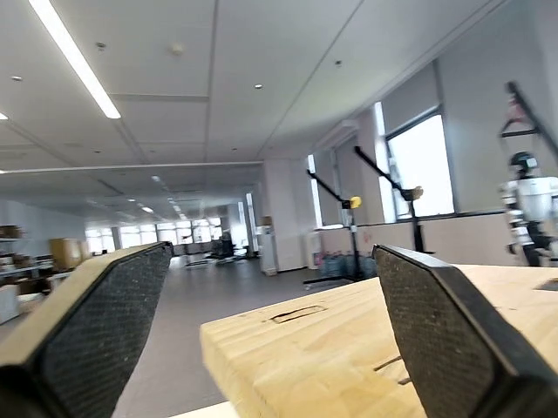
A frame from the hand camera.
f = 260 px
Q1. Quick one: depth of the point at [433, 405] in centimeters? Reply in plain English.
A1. Looks like 6.4 centimetres.

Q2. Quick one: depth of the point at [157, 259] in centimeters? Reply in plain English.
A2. Looks like 8.7 centimetres.

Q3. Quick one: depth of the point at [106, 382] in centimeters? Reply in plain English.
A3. Looks like 6.0 centimetres.

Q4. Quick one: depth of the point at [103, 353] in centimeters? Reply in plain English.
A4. Looks like 5.9 centimetres.

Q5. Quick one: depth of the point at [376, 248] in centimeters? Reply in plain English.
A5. Looks like 9.9 centimetres.

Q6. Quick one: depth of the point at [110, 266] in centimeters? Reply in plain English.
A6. Looks like 6.4 centimetres.

